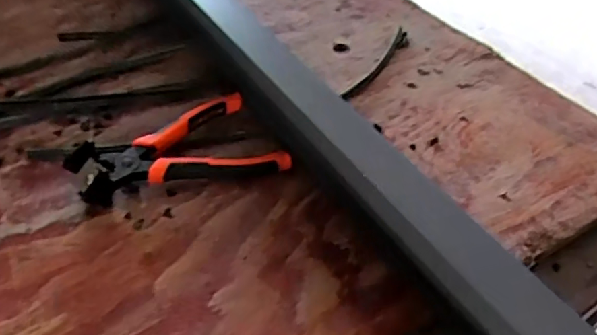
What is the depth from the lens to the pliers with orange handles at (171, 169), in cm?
44.5
